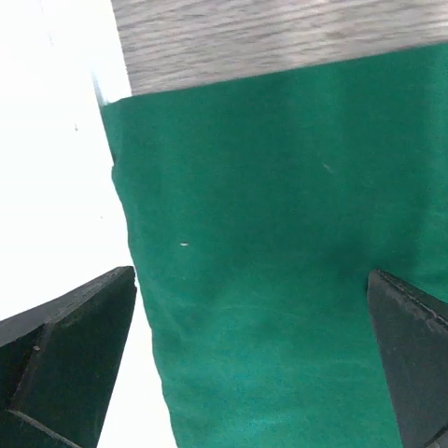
Estimate the camera's range to the green cloth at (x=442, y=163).
Close to 126 millimeters.
Does the direction the gripper faces take it within 40 millimeters of the green cloth?
No.
